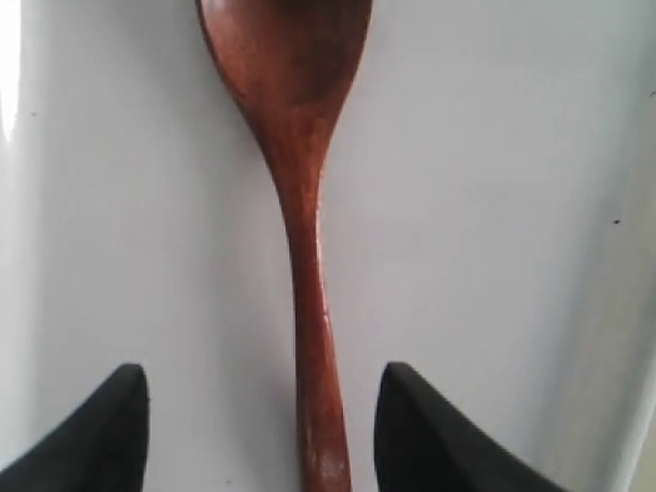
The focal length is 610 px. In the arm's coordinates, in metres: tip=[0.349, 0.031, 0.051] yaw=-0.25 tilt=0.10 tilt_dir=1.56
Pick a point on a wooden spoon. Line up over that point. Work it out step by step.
Wooden spoon: at (284, 36)
Spot straight below the gripper: (267, 311)
Error right in the picture ≈ 0.002 m
Error up in the picture ≈ 0.073 m
Picture right, in the arm's axes = (cos(yaw), sin(yaw)) = (cos(-0.25), sin(-0.25)) = (0.969, -0.247)
Picture up, in the arm's axes = (-sin(yaw), cos(yaw)) = (0.247, 0.969)
Move = error right * picture right + error up * picture up = 0.002 * (0.969, -0.247) + 0.073 * (0.247, 0.969) = (0.020, 0.070) m
Target = tip + move = (0.349, 0.031) + (0.020, 0.070) = (0.369, 0.101) m
Distance to move = sqrt(0.020^2 + 0.070^2) = 0.073 m
Already lined up (within 0.02 m)? 0.073 >= 0.02, so no
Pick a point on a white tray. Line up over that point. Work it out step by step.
White tray: at (123, 230)
Spot straight below the gripper: (267, 311)
Error right in the picture ≈ -0.040 m
Error up in the picture ≈ 0.022 m
Picture right, in the arm's axes = (cos(yaw), sin(yaw)) = (cos(-0.25), sin(-0.25)) = (0.969, -0.247)
Picture up, in the arm's axes = (-sin(yaw), cos(yaw)) = (0.247, 0.969)
Move = error right * picture right + error up * picture up = -0.040 * (0.969, -0.247) + 0.022 * (0.247, 0.969) = (-0.033, 0.031) m
Target = tip + move = (0.349, 0.031) + (-0.033, 0.031) = (0.316, 0.062) m
Distance to move = sqrt((-0.033)^2 + 0.031^2) = 0.045 m
Already lined up (within 0.02 m)? 0.045 >= 0.02, so no
